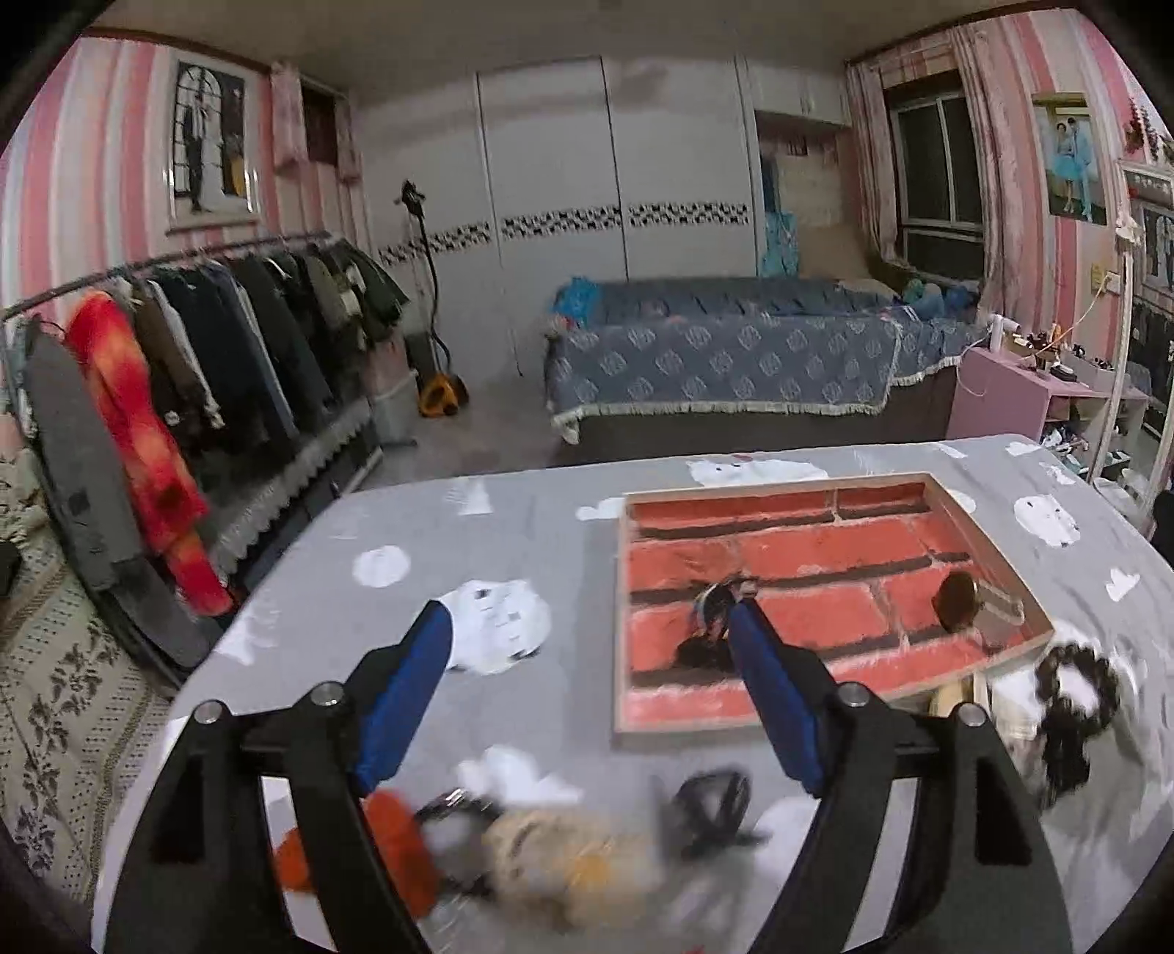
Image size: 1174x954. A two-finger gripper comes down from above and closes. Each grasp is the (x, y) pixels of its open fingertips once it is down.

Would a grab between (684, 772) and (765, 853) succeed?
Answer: Yes

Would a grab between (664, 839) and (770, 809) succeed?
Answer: Yes

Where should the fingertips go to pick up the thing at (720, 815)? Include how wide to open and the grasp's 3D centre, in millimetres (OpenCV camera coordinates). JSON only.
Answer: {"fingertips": [[663, 831], [766, 804]], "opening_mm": 56, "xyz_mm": [66, 172, 177]}

